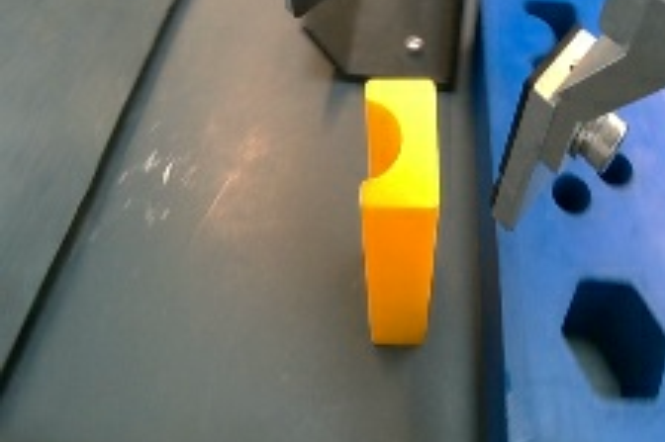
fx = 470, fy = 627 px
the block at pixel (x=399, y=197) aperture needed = 0.027 m
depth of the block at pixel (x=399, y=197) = 0.167 m
